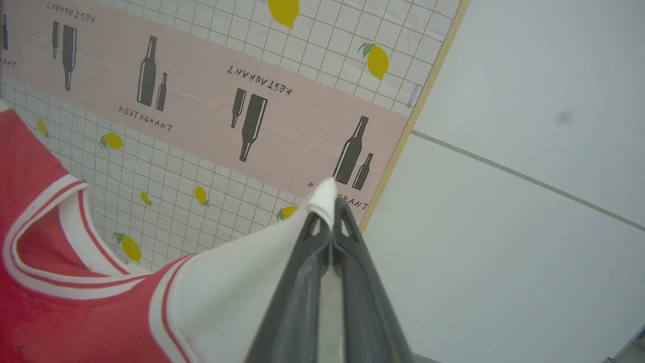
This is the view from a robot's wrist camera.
Determine the distance from the surface at (396, 184) to the surface at (192, 245). Roughly is fine.
69 cm
Report the depth value at the surface at (579, 127). Roughly is fine.
71 cm
How far apart, point to point, are the surface at (112, 169) and the surface at (86, 128)? Roughly is fine.
14 cm
Of the two, the surface at (202, 90) and the surface at (112, 169), which one is farther back?
The surface at (112, 169)
So how far away from us is the surface at (396, 184) in this picture? Roughly is fine.
82 cm
